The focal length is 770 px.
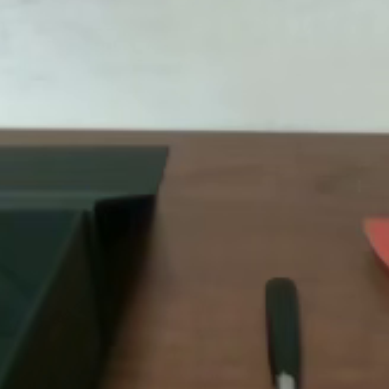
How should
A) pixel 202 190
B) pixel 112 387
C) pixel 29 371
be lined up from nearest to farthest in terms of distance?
1. pixel 29 371
2. pixel 112 387
3. pixel 202 190

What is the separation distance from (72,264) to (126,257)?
13.5 cm

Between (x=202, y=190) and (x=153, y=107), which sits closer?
(x=202, y=190)

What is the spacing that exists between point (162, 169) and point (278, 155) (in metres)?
0.089

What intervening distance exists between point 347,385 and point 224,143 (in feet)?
0.918

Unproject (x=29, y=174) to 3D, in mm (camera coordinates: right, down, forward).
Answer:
(-115, -14, 552)

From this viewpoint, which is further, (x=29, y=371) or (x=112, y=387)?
(x=112, y=387)

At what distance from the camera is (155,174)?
0.542m

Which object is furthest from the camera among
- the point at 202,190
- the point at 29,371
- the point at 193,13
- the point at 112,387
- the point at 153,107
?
the point at 153,107

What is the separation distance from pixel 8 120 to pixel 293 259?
0.978ft

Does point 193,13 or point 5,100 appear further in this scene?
point 5,100

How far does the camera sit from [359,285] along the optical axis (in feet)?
1.372

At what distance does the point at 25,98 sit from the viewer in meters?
0.626

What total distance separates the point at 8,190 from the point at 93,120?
12.0 cm

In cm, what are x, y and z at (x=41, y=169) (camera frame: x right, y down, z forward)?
(-10.8, -1.7, 55.9)

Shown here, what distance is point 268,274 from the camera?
17.11 inches

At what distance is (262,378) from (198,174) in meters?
0.218

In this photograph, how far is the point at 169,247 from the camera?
463 millimetres

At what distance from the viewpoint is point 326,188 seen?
1.713 ft

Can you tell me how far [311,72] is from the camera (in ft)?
1.913

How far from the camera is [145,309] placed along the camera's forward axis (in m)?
0.411

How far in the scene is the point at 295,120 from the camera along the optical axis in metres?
0.602

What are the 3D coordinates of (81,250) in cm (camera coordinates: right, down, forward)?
(-4.8, 2.4, 33.7)
